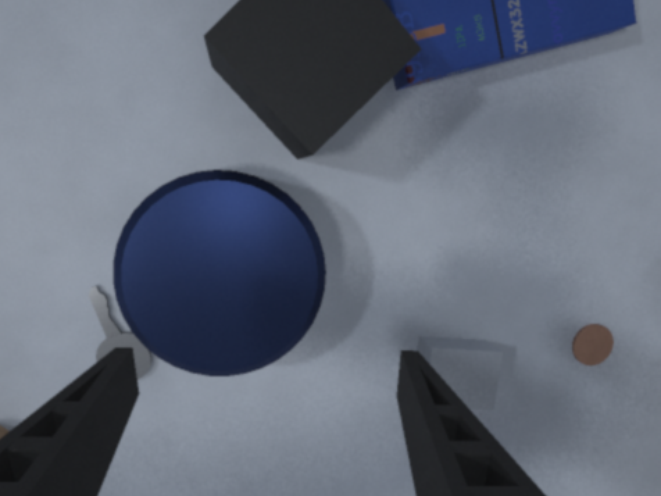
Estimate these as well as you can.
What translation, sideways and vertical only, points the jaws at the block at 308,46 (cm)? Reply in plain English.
Shift 1.0 cm to the right and 7.3 cm up.

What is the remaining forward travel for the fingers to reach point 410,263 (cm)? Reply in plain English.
12.6 cm more.

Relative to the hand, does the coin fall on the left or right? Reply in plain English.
That's right.

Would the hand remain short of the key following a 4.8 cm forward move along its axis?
yes

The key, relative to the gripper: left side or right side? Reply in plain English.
The answer is left.

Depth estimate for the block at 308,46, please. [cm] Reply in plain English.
Estimated at 18.3 cm.

